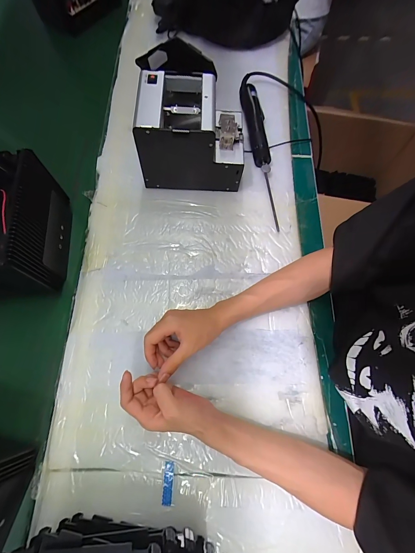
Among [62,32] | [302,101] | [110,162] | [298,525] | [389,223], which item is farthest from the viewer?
[62,32]

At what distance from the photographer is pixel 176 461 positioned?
38.0cm

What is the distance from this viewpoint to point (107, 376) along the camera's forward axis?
1.361 feet

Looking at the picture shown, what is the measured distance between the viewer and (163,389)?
13.50 inches

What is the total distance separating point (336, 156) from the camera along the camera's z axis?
4.021ft

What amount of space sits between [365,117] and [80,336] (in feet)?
4.184

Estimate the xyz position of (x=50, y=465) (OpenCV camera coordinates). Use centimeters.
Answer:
(-21.3, 25.6, 37.2)

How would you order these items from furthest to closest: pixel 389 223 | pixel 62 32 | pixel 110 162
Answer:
pixel 62 32 > pixel 110 162 > pixel 389 223

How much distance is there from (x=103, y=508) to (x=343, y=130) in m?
1.354

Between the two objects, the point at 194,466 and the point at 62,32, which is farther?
the point at 62,32

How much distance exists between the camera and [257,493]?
14.61 inches

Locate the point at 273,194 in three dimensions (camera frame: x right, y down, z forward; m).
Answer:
(0.130, -0.161, 0.538)

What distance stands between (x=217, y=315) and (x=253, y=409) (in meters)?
0.150

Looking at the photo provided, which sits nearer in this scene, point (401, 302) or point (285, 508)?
point (401, 302)

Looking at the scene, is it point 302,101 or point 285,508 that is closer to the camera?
point 285,508

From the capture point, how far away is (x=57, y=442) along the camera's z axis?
0.380m

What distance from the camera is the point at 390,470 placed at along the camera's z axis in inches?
12.86

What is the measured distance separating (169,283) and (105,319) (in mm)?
118

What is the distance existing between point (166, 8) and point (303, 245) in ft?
2.295

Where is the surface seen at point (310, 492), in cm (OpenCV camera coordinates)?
(12.5, 26.1, 33.2)

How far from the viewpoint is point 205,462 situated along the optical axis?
0.381m

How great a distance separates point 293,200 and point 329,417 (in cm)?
38.5

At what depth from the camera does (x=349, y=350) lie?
0.394 metres
